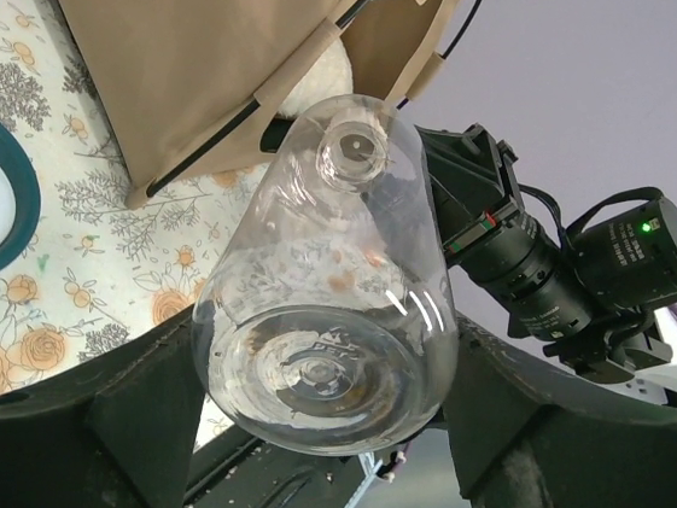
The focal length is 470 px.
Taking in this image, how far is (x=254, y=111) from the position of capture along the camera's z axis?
0.32 m

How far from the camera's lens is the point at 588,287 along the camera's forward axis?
1.029 feet

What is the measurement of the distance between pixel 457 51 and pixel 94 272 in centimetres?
66.3

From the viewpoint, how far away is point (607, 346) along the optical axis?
0.33 meters

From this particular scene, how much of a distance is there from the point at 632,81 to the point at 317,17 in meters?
0.57

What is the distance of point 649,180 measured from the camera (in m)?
0.68

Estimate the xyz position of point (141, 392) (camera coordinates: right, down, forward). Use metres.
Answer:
(-0.038, 0.027, 0.091)

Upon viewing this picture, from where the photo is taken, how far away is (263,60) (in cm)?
31.3

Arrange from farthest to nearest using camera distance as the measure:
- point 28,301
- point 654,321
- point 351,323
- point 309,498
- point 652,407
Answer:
1. point 309,498
2. point 654,321
3. point 28,301
4. point 351,323
5. point 652,407

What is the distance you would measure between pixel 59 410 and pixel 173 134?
308mm

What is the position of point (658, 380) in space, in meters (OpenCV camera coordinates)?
(0.291, 0.115, 0.430)

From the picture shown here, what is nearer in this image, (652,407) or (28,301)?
(652,407)

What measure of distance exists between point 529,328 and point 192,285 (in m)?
0.28

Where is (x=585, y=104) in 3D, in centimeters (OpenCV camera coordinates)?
(36.6, -22.2, 70.0)

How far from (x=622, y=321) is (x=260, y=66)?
0.30 meters

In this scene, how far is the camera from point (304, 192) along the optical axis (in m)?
0.14

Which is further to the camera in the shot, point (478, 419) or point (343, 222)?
point (343, 222)

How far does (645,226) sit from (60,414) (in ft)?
1.06

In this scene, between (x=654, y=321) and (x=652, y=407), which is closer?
(x=652, y=407)

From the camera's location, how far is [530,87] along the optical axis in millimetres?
729

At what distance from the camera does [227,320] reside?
0.353 feet

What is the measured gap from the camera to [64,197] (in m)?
0.33

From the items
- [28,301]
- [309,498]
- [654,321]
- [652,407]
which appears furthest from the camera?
[309,498]
